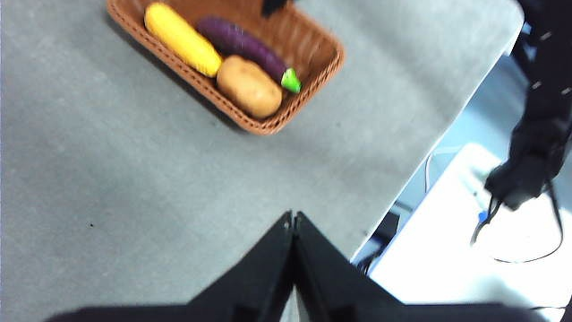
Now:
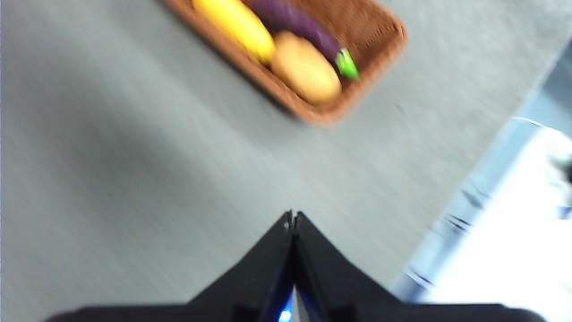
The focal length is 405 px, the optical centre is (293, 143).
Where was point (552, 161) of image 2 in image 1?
[475, 172]
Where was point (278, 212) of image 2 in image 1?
[223, 219]
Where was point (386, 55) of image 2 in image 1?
[323, 76]
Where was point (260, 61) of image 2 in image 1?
[209, 81]
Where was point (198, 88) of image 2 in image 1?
[150, 105]
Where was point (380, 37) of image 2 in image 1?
[322, 58]
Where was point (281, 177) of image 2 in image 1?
[227, 186]
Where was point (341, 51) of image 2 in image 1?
[286, 71]
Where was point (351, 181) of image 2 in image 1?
[293, 190]
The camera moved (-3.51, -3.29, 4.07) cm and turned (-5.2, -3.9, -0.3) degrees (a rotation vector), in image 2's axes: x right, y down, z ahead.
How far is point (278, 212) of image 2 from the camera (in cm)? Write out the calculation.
Match in image 1: (223, 219)
Lens distortion: small
Without the rotation = (223, 219) rotated by (5.2, 3.9, 0.3) degrees = (252, 181)
Shift in y = 181 - 212 = -31 px
Pixels from centre = 181 - 143 = 38 px
Depth = (focal length * move down - pixels from centre * move ahead) / shift = (405 * (-3.29) - 38 * 4.07) / (-31) = (-1332.45 - 154.66) / (-31) = -1487.11 / (-31) = 48.0 cm
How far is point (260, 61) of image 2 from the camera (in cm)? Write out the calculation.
Match in image 1: (209, 81)
Lens distortion: small
Without the rotation = (209, 81) rotated by (5.2, 3.9, 0.3) degrees = (237, 43)
Shift in x = 237 - 260 = -23 px
Pixels from centre = 237 - 293 = -56 px
Depth = (focal length * move right - pixels from centre * move ahead) / shift = (405 * (-3.51) - (-56) * 4.07) / (-23) = (-1421.55 - (-227.92)) / (-23) = -1193.63 / (-23) = 51.9 cm
